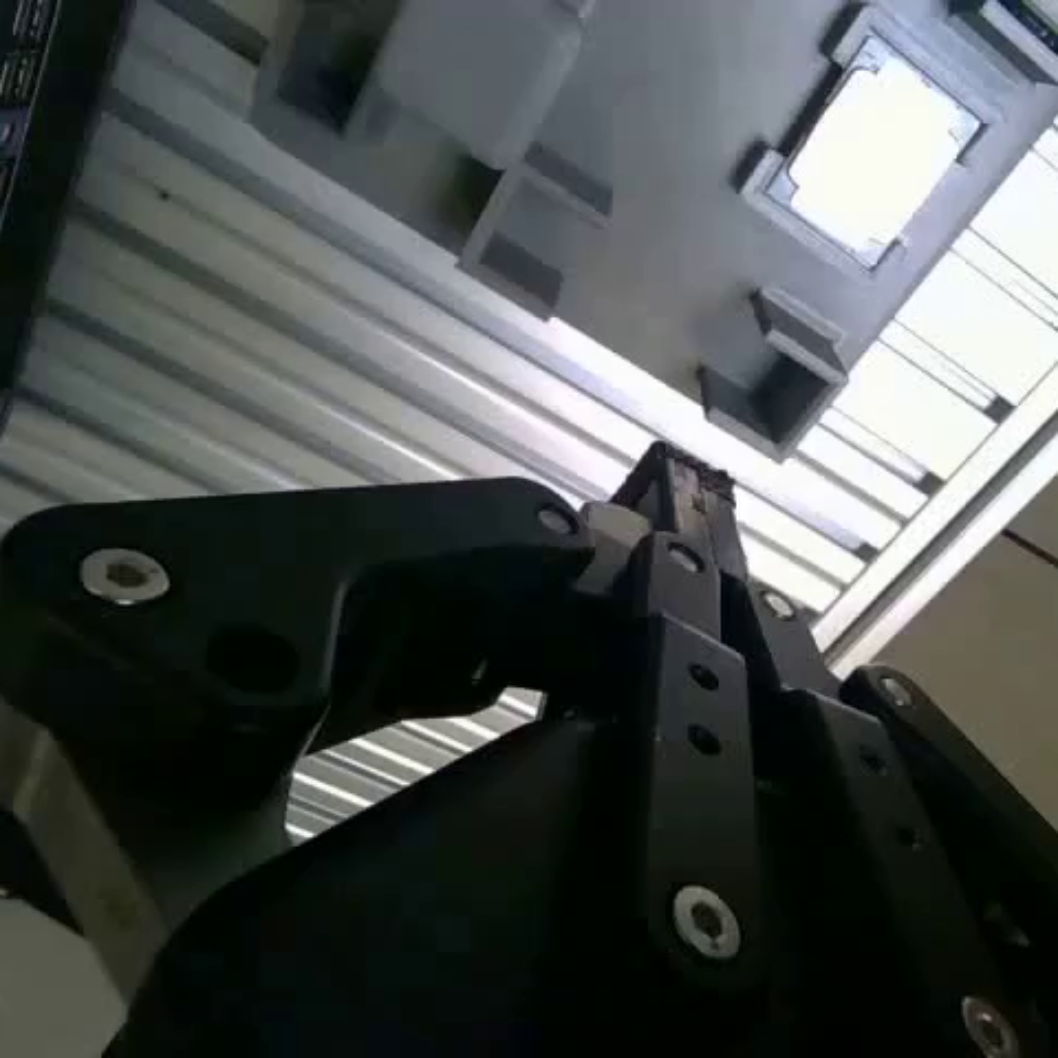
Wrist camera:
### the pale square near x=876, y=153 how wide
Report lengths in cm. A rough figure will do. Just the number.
4

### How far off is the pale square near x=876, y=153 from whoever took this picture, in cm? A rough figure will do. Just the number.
27

